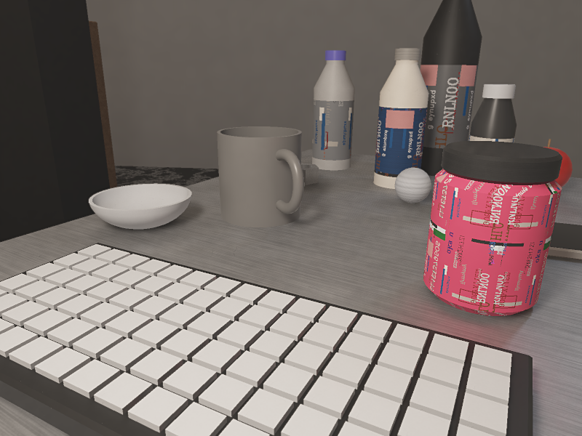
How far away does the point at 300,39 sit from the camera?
349.5 centimetres

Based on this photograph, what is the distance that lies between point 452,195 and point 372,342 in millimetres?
103

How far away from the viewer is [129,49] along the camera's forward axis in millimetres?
3646

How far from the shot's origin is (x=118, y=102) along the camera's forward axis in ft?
12.469

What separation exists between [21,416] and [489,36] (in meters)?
3.865

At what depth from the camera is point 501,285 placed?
0.839 ft

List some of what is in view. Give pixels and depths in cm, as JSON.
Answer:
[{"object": "bottle", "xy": [333, 115], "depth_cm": 62.9}, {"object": "keyboard", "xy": [236, 359], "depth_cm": 20.4}]

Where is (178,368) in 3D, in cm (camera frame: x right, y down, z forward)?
(-5.1, 6.8, 19.8)

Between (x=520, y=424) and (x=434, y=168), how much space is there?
49.2cm

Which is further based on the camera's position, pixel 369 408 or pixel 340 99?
pixel 340 99

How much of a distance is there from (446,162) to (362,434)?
16.9 cm

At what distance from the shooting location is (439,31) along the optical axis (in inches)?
22.58

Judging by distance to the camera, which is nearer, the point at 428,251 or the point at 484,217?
the point at 484,217

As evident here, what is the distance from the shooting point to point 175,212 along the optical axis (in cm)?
40.0

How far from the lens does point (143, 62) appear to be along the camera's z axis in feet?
12.046

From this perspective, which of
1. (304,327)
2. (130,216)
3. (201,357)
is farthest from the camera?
(130,216)

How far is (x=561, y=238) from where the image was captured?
0.372 m

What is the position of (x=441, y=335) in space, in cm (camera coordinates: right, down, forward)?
(7.5, 5.9, 21.9)
